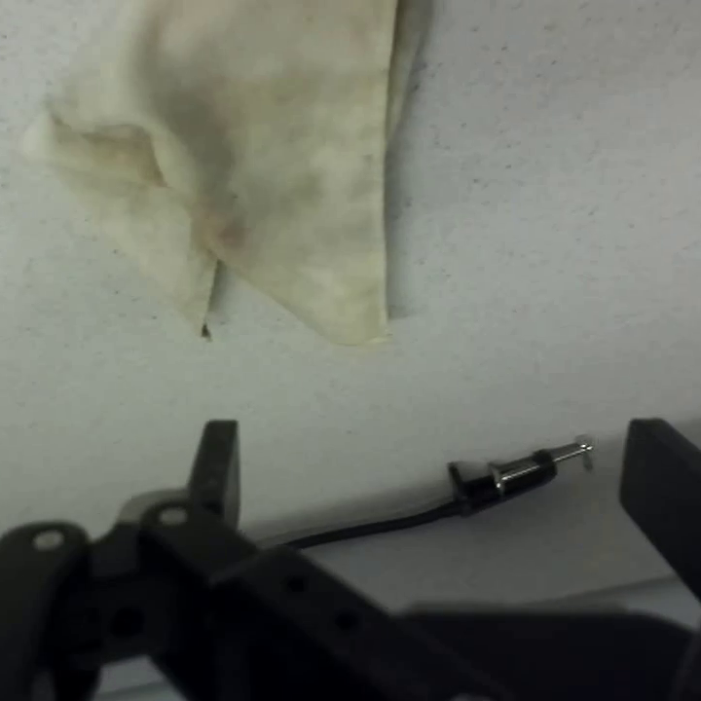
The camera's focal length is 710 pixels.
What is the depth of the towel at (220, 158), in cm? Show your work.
True size ≈ 16.1 cm
Edges: (23, 141), (383, 172)
Apparent size = √((383 - 23)² + (172 - 141)²) = 361 px
Depth = focal length × true size / apparent size = 710 × 16.1 / 361 = 31.7 cm
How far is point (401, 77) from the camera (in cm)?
31.3
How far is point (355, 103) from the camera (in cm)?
31.6
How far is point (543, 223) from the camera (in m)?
0.388
